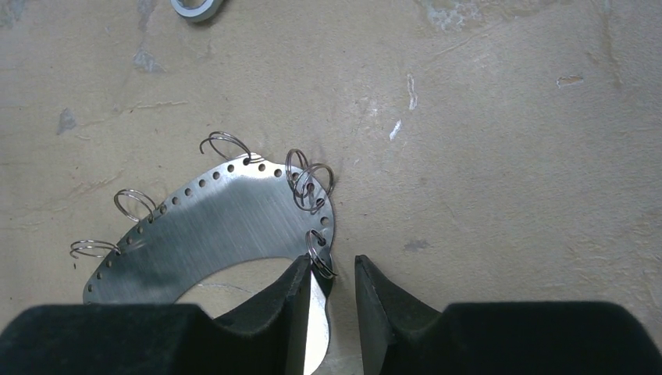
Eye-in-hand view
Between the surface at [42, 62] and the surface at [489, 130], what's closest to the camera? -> The surface at [489, 130] is in front.
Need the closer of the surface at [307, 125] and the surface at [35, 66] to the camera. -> I'd say the surface at [307, 125].
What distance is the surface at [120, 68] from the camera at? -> 0.211 m or so.
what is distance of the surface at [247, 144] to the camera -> Maybe 0.178 m.
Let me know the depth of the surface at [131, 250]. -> Around 0.191 m.
